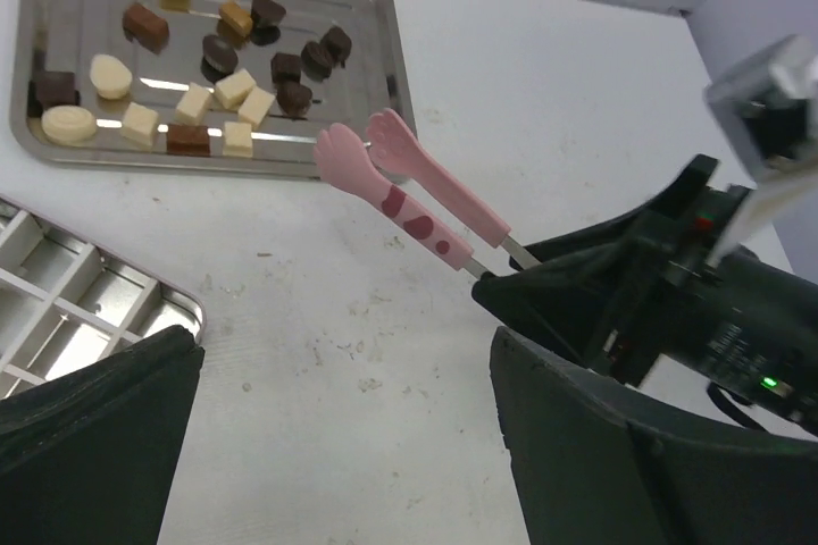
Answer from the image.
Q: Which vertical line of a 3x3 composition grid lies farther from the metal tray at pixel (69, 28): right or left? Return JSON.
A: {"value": "right"}
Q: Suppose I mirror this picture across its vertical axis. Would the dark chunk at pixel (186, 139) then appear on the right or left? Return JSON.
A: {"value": "right"}
